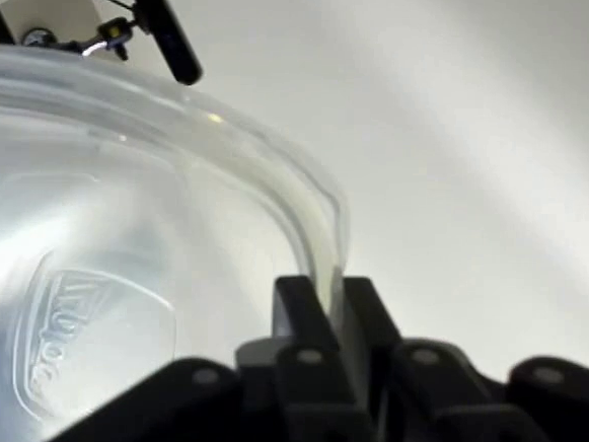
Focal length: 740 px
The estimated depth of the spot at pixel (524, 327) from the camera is 73.6 cm.
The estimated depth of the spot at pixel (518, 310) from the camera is 73.6 cm.
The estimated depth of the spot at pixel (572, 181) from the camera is 63.0 cm.
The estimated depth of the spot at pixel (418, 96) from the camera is 74.7 cm.
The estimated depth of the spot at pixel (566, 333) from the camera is 69.5 cm.
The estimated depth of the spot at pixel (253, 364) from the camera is 13.5 cm.
